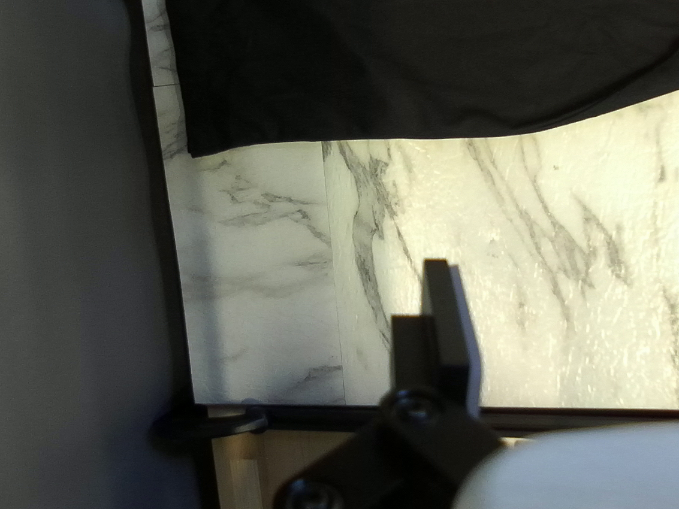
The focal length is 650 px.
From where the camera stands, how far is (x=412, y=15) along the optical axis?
53.9 centimetres

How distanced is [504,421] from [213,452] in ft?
0.99

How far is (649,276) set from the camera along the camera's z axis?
51.8 centimetres

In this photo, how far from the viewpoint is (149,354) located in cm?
62.9

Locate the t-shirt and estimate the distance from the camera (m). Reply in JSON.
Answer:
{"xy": [510, 46], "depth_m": 0.522}

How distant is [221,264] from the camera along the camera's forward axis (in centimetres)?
61.9

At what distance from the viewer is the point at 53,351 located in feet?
1.69

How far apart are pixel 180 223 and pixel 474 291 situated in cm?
28.3

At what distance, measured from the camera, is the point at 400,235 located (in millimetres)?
569

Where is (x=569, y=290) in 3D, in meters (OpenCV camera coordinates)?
(0.194, 0.030, 0.537)

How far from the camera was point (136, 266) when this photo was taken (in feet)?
2.02

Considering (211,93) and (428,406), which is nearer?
(428,406)

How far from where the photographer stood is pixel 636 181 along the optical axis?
511 mm

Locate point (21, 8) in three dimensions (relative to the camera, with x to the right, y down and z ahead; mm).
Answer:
(-235, -182, 501)

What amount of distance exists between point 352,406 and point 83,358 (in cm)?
24.2

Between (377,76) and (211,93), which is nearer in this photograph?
(377,76)

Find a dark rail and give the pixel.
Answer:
(629, 414)

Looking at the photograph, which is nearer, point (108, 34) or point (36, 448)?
point (36, 448)

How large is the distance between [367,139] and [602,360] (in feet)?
0.91
